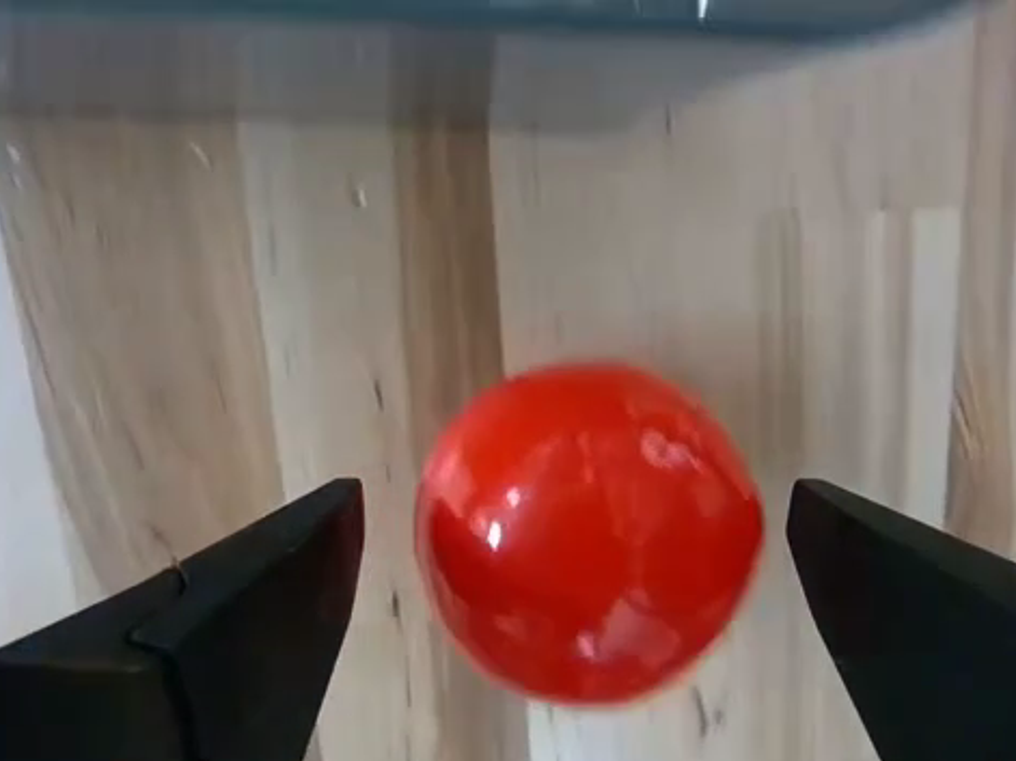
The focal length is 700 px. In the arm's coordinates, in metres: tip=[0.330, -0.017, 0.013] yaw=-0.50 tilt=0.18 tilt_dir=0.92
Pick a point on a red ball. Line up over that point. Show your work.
Red ball: pixel (587, 531)
Going straight down, the gripper lands at: (593, 516)
Error right in the image ≈ -0.001 m
Error up in the image ≈ 0.003 m
Image right, in the arm's axes = (cos(yaw), sin(yaw)) = (cos(-0.50), sin(-0.50)) = (0.878, -0.479)
Image up, in the arm's axes = (-sin(yaw), cos(yaw)) = (0.479, 0.878)
Move = error right × image right + error up × image up = -0.001 × (0.878, -0.479) + 0.003 × (0.479, 0.878) = (0.001, 0.003) m
New position = tip + move = (0.330, -0.017) + (0.001, 0.003) = (0.331, -0.014) m
Distance to move = √(0.001² + 0.003²) = 0.003 m
Already lined up (within 0.02 m)? 0.003 < 0.02, so yes
